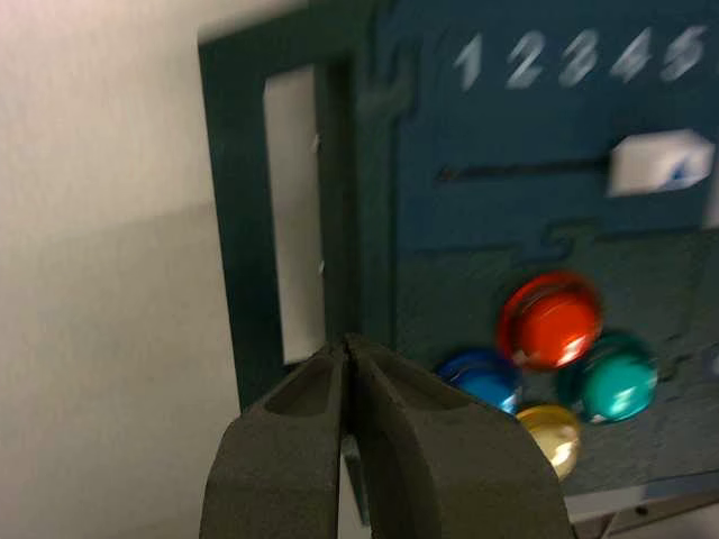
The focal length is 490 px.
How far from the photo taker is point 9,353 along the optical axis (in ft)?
0.69

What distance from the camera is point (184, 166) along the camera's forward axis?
20.0 cm

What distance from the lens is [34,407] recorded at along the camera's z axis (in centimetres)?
22.2

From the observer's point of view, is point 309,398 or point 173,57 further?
point 173,57

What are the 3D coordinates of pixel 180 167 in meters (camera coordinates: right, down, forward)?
(-0.076, -0.043, 0.200)

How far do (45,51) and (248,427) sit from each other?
17.6 cm

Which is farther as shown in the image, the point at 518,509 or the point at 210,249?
the point at 210,249

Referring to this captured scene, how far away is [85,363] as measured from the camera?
0.723 ft

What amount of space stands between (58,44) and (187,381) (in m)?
0.16

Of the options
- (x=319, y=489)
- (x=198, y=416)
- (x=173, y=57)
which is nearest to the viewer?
(x=319, y=489)

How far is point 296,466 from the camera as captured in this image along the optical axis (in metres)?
0.07

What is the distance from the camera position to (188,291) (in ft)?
0.72

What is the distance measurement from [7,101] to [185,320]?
0.12 m

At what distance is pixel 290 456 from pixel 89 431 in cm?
21.1

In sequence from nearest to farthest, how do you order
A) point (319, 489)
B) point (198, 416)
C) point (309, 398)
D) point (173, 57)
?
point (319, 489)
point (309, 398)
point (173, 57)
point (198, 416)

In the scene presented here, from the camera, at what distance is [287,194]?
213 millimetres

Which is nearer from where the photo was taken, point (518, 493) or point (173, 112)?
point (518, 493)

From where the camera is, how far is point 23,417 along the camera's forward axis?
0.22 metres

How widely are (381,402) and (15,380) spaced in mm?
205

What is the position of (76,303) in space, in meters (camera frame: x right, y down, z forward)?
(-0.128, 0.016, 0.210)

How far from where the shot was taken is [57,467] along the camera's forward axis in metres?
0.24

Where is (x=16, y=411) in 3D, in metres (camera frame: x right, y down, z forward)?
(-0.167, 0.069, 0.221)

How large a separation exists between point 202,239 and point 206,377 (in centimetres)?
7.2
